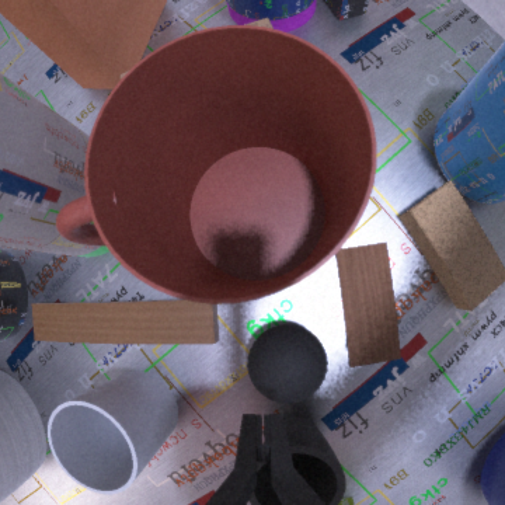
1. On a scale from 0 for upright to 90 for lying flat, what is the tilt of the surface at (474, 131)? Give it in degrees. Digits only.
0
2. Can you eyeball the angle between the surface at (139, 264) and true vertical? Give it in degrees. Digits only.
2
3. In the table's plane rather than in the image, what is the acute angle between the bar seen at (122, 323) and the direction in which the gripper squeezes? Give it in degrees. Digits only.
3
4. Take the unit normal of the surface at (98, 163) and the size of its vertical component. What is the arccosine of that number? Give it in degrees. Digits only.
89
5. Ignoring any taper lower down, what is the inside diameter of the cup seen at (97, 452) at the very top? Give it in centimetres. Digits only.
4.5
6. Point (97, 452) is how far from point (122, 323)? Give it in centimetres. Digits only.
7.6
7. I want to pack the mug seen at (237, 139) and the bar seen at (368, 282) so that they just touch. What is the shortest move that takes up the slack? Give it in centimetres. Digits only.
0.9
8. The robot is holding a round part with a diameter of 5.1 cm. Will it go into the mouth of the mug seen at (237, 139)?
Yep
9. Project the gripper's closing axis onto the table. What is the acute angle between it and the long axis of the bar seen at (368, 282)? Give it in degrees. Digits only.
83
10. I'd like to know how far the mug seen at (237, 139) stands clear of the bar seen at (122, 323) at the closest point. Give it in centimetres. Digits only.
1.2
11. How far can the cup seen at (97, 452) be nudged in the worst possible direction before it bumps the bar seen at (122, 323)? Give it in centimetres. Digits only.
1.8
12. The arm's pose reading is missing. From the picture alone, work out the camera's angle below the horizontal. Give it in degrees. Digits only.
82
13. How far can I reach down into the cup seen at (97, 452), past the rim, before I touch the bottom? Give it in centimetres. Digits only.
5.8
